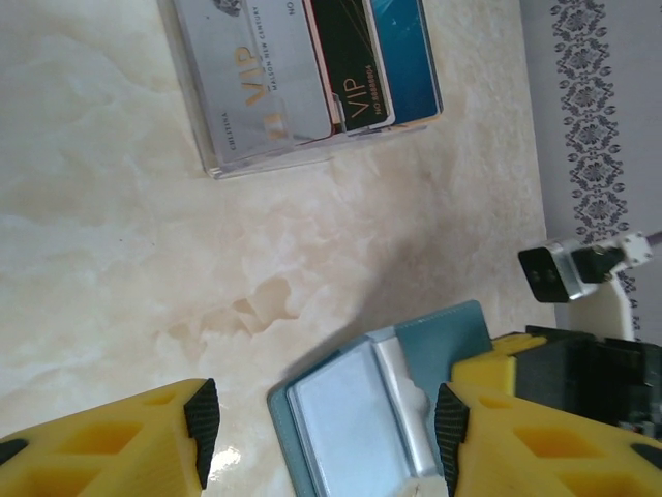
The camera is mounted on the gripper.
Q1. Which side of the blue card @ (398, 18) needs a block so the pale silver card @ (259, 85) can't slide sideways into it, left or right, from the camera's view?
A1. left

Q2. From the camera's view, which side of the pale silver card @ (259, 85) should you push, left or right, to slide it away from the blue card @ (398, 18)?
A2. right

